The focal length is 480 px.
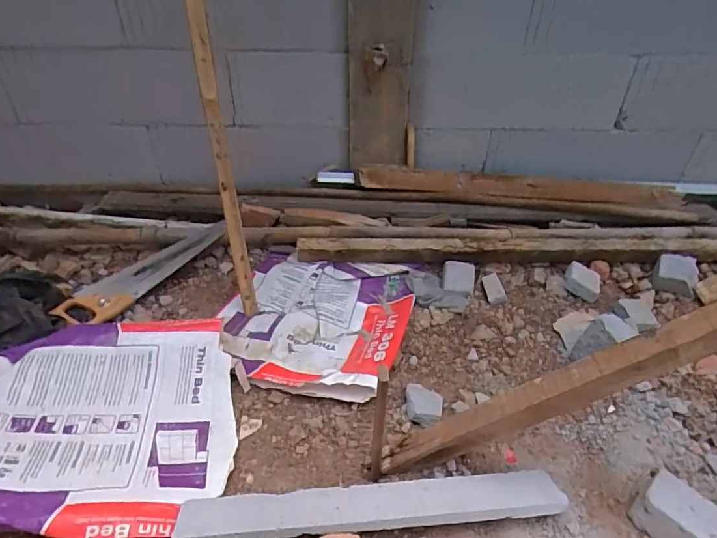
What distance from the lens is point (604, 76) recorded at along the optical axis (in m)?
1.189

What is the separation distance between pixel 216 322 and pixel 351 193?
553 millimetres

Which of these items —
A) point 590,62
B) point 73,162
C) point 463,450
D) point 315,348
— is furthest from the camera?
point 73,162

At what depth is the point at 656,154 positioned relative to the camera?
1.400 m

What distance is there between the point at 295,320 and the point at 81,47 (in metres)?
0.859

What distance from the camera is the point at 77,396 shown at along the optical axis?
86.5 centimetres

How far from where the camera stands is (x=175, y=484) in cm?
77.7

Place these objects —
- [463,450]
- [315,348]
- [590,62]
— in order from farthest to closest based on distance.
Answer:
[590,62] → [315,348] → [463,450]

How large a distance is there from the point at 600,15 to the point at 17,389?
1.419 metres

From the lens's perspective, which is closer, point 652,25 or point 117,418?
point 117,418

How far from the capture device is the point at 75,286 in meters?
1.144

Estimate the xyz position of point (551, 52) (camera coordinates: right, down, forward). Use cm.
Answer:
(45.5, -51.0, 112.7)

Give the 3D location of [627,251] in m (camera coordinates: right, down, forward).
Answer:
(0.684, -0.044, 1.218)

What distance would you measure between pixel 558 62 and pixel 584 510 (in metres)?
0.971

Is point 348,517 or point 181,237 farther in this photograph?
point 181,237

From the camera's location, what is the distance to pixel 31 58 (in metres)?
1.211

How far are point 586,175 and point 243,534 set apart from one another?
4.349ft

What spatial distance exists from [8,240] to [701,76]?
1834 mm

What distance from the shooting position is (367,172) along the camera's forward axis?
51.31 inches

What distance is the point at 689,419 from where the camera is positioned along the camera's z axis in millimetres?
910

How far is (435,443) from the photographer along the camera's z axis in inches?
30.93

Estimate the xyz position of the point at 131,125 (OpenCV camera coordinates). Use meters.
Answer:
(-0.623, -0.393, 1.308)

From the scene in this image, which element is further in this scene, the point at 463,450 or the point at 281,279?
the point at 281,279
